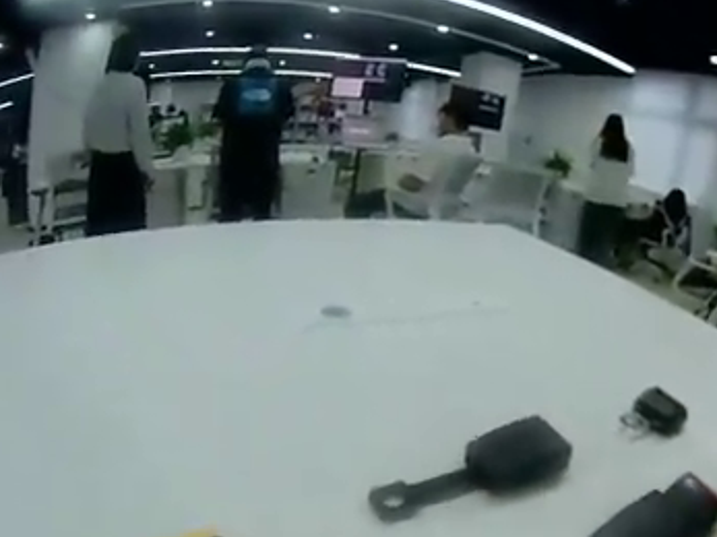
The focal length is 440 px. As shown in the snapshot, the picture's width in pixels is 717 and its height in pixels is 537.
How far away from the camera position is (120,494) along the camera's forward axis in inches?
9.75

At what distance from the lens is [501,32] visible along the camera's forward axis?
5117mm

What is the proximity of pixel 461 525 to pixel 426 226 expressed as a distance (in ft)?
3.272

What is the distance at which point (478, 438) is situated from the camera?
11.79 inches

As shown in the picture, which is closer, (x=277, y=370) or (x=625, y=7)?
(x=277, y=370)

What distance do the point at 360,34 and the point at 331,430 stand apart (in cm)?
641.2

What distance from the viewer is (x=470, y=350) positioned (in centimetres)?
48.4

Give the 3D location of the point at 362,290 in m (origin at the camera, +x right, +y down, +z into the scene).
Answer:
(0.006, 0.032, 0.653)

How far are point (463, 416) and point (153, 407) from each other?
0.280m

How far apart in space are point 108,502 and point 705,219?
3.511 metres

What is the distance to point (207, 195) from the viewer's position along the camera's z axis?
123.35 inches

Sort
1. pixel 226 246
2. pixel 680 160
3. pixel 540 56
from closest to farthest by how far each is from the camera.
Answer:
pixel 226 246 → pixel 680 160 → pixel 540 56

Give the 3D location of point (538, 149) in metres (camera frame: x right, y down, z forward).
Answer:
(2.547, -1.847, 5.938)

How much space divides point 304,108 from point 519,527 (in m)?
4.343

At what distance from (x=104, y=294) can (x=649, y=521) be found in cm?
71.5

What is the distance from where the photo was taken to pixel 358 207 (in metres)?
3.586

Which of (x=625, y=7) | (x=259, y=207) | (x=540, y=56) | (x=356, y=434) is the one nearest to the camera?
(x=356, y=434)

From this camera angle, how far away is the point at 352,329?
523 mm

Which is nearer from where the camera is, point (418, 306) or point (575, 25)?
point (418, 306)

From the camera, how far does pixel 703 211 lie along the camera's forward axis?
247.8 cm

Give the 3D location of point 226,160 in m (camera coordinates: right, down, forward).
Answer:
(-0.933, -0.759, 2.875)

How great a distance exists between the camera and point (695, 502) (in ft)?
0.668

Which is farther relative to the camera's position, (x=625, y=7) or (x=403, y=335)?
(x=625, y=7)
